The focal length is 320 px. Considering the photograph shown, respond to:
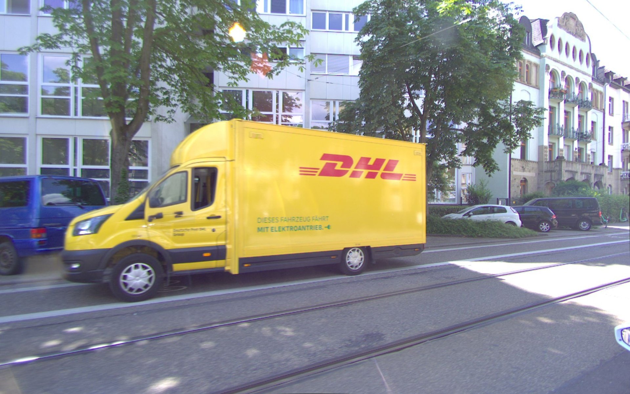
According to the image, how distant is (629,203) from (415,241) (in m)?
32.8

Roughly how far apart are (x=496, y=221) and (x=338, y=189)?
11.9 metres

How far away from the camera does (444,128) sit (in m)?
17.1

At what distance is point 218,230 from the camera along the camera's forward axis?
5350 mm

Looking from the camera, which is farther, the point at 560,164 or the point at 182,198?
the point at 560,164

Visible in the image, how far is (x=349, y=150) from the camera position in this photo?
661 centimetres

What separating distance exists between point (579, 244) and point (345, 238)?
10.3m

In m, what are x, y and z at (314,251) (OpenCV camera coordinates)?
(-0.06, 0.96, 6.24)

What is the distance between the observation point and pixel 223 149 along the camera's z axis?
18.1ft

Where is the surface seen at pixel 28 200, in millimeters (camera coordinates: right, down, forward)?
(-5580, 17, 6226)

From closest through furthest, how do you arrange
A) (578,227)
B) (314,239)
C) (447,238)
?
(314,239), (447,238), (578,227)

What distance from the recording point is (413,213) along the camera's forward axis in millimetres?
7462

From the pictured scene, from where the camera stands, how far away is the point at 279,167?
5.82 m

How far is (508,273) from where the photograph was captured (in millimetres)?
6738

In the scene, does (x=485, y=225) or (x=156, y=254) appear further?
(x=485, y=225)

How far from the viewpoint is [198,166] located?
5.31 meters

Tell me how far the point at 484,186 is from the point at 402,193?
1086 inches

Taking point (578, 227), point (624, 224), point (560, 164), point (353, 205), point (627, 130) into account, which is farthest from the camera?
point (627, 130)

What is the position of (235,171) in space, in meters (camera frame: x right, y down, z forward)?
(-1.37, -0.44, 5.42)

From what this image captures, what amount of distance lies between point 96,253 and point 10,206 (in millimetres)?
3491

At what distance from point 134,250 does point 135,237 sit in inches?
13.0

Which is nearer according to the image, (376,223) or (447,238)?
(376,223)

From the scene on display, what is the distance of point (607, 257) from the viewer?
8815 mm
